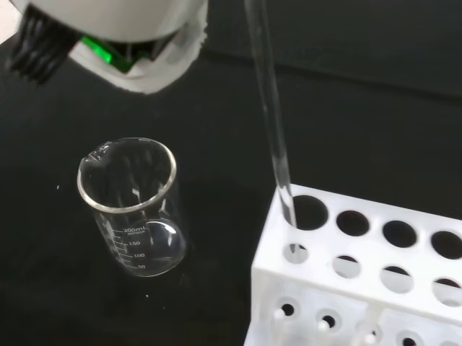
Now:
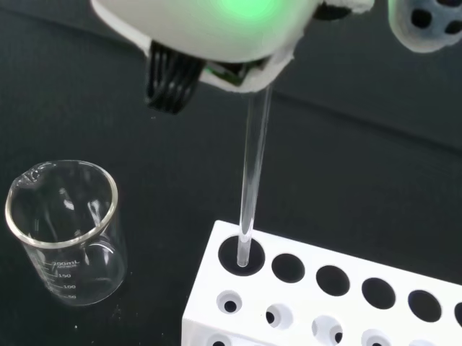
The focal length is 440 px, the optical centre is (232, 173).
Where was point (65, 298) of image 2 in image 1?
[135, 269]
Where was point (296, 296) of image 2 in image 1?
[362, 248]
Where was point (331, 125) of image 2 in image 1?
[381, 99]
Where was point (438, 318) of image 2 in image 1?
out of view
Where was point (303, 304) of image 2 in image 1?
[370, 255]
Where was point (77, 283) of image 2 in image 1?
[146, 252]
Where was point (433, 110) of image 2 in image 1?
out of view
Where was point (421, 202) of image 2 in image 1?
out of view
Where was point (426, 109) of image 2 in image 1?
out of view
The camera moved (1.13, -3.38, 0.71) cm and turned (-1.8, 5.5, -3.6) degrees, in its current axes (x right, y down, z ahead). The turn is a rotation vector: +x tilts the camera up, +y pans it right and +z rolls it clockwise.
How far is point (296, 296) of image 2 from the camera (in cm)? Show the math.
In image 1: (362, 248)
Lens distortion: small
Without the rotation = (362, 248) rotated by (1.8, -5.5, 3.6) degrees = (312, 239)
Disparity in y = 239 − 296 = -57 px
Pixels from centre = 239 − 173 = 66 px
Depth = (focal length × move down − pixels from centre × move ahead) / disparity = (440 × (-3.38) − 66 × 0.71) / (-57) = (-1487.2 − 46.86) / (-57) = -1534.06 / (-57) = 26.9 cm
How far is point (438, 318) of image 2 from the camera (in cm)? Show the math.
In image 1: out of view, so can't triangulate
Depth by eye ≈ 28.4 cm
